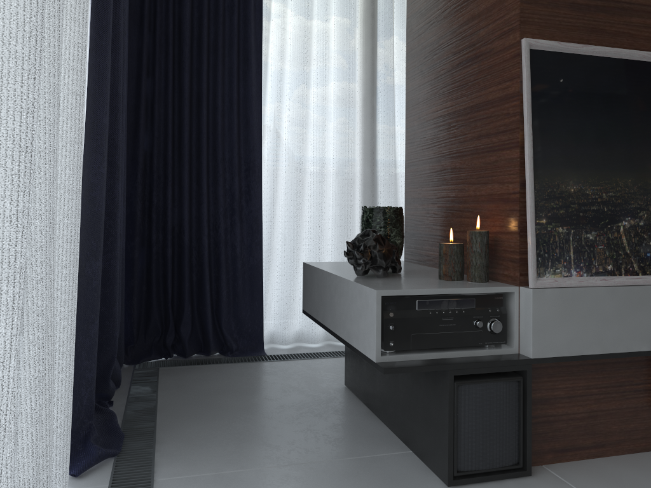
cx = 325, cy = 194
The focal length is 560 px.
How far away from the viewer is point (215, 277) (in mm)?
2778

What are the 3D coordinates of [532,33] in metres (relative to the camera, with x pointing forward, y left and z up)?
(1.61, -0.59, 0.46)

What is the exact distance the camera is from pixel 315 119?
3012 mm

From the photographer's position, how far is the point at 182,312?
105 inches

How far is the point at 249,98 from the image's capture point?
280 centimetres

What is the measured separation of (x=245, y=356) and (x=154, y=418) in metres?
0.83

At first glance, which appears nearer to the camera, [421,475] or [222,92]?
[421,475]

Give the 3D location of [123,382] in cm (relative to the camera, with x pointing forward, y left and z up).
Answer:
(229, 82, -77)

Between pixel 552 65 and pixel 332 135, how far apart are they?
61.7 inches

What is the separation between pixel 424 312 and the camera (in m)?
1.51

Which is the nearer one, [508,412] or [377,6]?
[508,412]

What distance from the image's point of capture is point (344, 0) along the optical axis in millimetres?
3042

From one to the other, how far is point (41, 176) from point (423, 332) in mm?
1001

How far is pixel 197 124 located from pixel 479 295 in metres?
1.72

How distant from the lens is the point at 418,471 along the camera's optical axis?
154 cm

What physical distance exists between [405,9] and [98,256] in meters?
2.22

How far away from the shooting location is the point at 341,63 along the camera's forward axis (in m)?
3.05

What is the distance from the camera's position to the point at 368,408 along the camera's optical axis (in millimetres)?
2011

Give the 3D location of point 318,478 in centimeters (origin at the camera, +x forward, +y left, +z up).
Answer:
(149, 2, -75)

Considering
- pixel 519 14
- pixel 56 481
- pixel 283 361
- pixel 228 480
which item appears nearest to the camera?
pixel 56 481

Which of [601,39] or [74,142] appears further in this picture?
[601,39]

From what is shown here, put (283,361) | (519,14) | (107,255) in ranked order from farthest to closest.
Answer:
(283,361)
(107,255)
(519,14)

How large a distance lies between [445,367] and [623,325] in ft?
1.87
